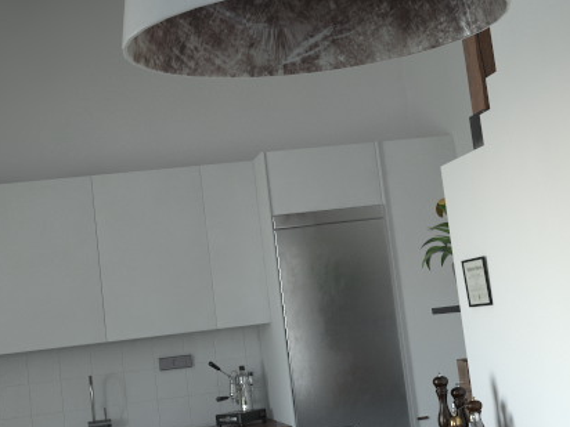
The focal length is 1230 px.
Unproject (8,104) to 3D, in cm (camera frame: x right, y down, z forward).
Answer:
(-161, -64, 712)

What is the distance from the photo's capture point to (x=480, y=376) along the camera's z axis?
15.8ft

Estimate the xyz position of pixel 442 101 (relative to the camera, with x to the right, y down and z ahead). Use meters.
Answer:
(0.89, -0.63, 6.91)

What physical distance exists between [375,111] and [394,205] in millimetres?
1003

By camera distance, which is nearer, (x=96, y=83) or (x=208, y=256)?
(x=208, y=256)

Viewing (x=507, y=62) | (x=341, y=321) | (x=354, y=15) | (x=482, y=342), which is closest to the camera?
(x=354, y=15)

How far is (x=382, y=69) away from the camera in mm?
7541

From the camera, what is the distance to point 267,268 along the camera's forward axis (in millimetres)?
6739

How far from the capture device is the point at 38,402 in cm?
697

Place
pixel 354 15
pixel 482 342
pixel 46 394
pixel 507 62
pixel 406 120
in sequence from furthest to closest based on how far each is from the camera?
pixel 406 120 > pixel 46 394 > pixel 482 342 > pixel 507 62 > pixel 354 15

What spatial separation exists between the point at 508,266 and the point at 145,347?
322cm

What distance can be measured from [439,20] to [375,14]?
0.15 m

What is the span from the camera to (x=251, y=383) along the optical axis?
23.0ft

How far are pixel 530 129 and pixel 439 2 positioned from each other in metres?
1.71

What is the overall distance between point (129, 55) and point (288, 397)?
4.48 meters

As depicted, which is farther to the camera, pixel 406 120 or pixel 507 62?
pixel 406 120

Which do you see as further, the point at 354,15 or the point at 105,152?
the point at 105,152

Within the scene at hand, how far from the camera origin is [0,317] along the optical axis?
6540mm

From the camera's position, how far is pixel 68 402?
276 inches

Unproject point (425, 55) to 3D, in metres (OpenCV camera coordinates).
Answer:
(0.82, -0.92, 7.11)

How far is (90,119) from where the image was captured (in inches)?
283

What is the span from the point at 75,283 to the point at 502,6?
474cm

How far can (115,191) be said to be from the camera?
672cm
